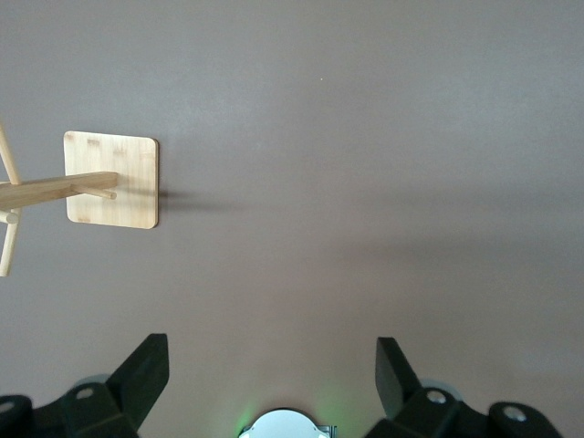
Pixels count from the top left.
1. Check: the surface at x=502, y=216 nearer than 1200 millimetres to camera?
Yes.
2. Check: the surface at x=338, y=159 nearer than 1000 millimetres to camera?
Yes.
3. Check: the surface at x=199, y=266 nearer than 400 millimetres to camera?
No.
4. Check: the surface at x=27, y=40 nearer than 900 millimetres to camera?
Yes.
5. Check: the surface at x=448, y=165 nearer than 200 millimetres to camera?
No.
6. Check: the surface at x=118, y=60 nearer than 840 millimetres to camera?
Yes.
